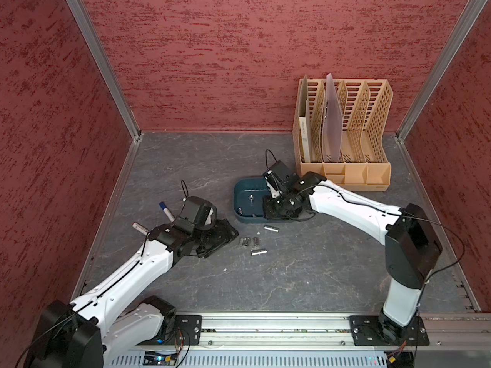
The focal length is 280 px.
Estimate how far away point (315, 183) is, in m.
0.627
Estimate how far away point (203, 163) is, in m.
1.130
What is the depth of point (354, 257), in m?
0.887
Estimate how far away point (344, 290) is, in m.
0.825
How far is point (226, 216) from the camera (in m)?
0.977
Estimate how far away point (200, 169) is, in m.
1.106
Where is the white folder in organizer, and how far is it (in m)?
(303, 126), 0.885 m
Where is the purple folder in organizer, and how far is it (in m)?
(331, 154), 1.153 m
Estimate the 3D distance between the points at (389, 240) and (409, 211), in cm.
7.3
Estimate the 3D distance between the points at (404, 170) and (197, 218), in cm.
87.6
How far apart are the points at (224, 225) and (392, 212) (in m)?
0.432
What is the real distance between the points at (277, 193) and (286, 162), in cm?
44.0
